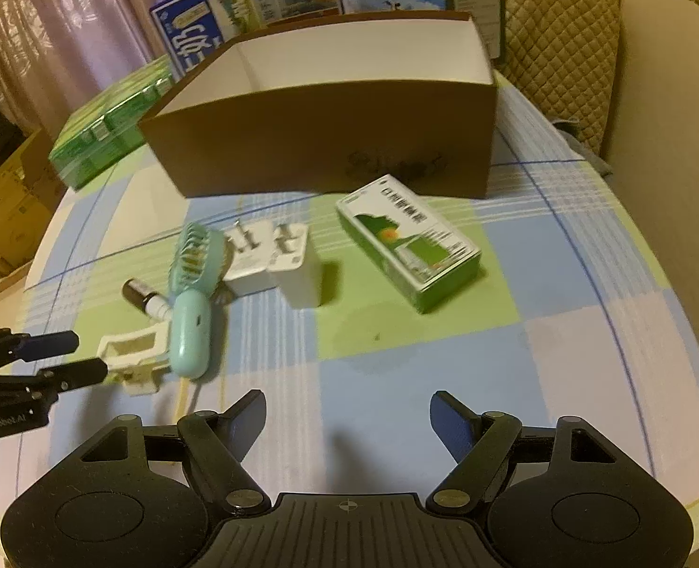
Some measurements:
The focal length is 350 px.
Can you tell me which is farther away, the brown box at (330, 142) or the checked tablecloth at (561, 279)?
the brown box
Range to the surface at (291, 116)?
about 10.5 inches
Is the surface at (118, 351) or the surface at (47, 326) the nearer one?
the surface at (118, 351)
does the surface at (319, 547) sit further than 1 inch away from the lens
yes
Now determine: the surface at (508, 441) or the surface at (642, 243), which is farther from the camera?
the surface at (642, 243)
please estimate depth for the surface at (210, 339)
about 10.1 inches
